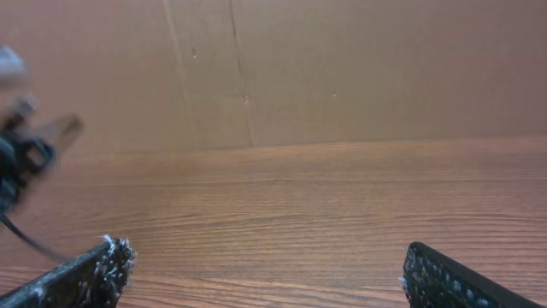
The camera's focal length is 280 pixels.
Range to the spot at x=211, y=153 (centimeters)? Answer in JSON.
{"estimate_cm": 65.6}
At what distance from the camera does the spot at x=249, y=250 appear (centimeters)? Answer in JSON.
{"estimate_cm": 35.4}
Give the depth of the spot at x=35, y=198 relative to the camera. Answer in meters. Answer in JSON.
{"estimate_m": 0.565}
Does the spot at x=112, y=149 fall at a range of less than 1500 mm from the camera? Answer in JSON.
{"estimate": true}
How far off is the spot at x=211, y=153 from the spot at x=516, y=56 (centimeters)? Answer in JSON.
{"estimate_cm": 62.7}
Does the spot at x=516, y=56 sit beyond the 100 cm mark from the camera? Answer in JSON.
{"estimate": false}
